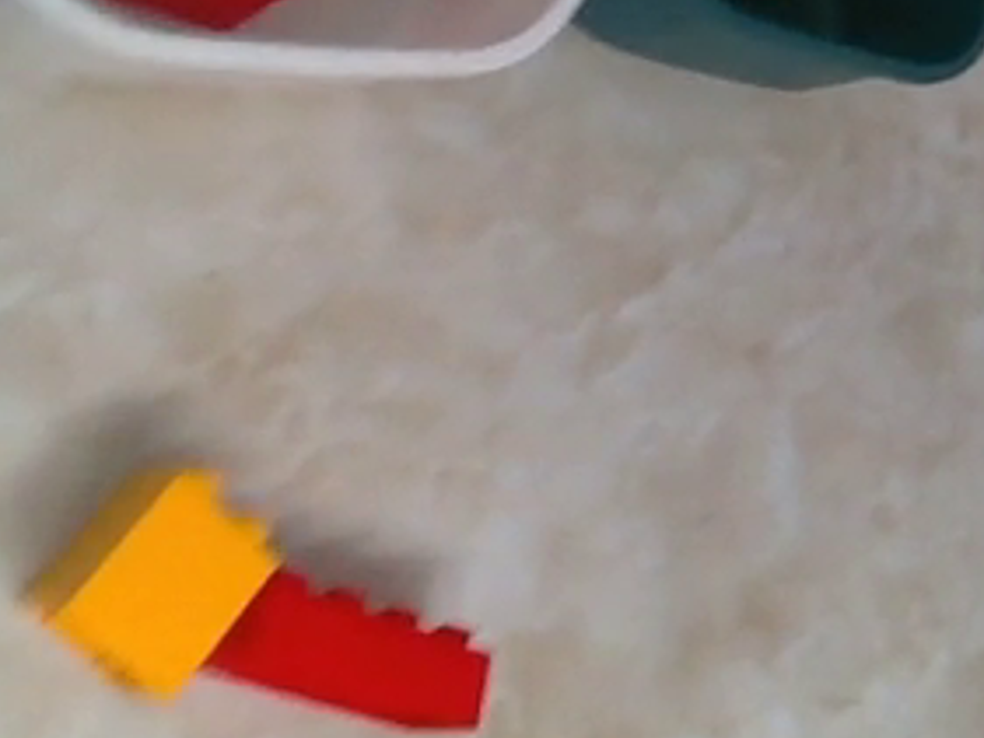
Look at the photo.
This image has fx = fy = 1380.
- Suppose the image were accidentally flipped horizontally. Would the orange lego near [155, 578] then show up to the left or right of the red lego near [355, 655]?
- right
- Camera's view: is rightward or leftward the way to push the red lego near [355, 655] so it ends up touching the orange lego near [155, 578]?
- leftward
